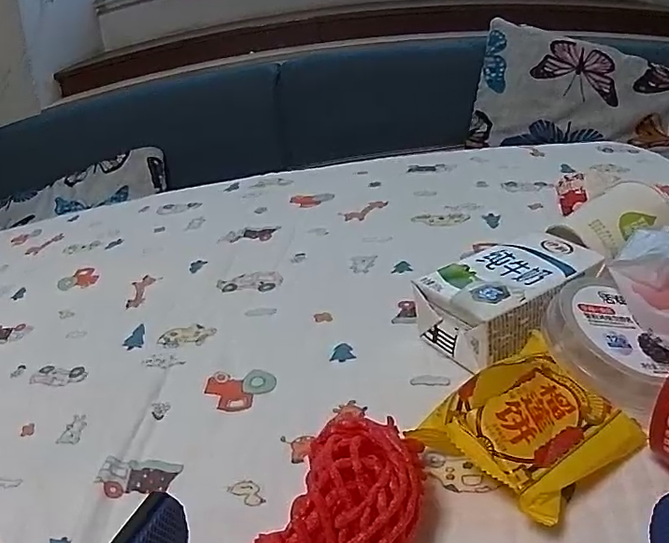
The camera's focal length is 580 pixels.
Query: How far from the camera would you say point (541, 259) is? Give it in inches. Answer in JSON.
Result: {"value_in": 13.3}
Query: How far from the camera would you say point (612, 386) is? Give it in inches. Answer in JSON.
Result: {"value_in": 9.7}
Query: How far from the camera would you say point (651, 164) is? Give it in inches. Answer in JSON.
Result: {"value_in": 22.8}
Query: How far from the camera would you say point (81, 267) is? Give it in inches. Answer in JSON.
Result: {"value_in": 21.1}
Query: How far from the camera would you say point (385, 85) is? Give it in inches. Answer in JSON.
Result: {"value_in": 52.1}
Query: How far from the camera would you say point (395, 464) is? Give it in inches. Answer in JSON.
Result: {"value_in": 8.3}
